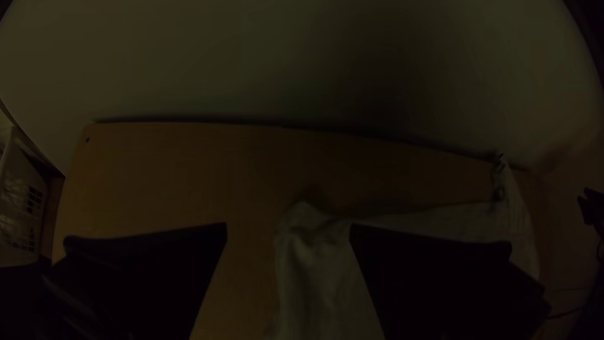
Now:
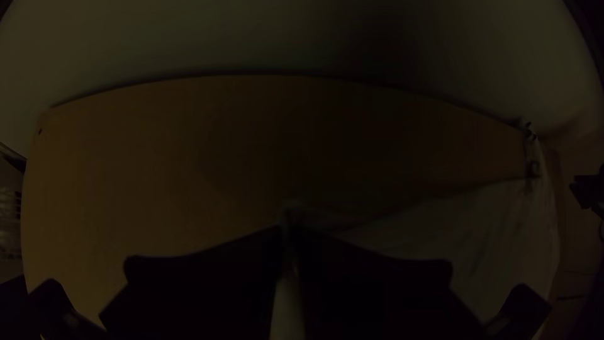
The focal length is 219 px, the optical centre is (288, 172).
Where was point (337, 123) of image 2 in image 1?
[324, 162]
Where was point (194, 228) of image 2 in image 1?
[229, 222]
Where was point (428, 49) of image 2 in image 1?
[395, 107]
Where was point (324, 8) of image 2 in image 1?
[320, 85]
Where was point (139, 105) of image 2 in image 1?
[189, 138]
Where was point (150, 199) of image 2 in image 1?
[199, 202]
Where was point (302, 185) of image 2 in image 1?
[300, 200]
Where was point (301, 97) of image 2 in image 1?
[302, 145]
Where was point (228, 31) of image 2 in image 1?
[257, 96]
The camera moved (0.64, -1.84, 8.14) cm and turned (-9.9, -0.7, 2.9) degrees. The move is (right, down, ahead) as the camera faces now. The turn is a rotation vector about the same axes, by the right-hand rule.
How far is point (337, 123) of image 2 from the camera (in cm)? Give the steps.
In image 1: (324, 162)
Lens distortion: small
With the camera's turn undone = (324, 162) rotated by (9.9, 0.7, -2.9) degrees = (326, 121)
Shift in x = 326 - 337 = -11 px
Pixels from centre = 326 - 288 = 38 px
Depth = (focal length × move right - pixels from centre × move ahead) / shift = (219 × 0.64 - 38 × 8.14) / (-11) = (140.16 - 309.32) / (-11) = -169.16 / (-11) = 15.4 cm
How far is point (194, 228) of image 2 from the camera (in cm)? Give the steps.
In image 1: (229, 222)
Lens distortion: too large to triangulate
Depth by eye ≈ 11.9 cm
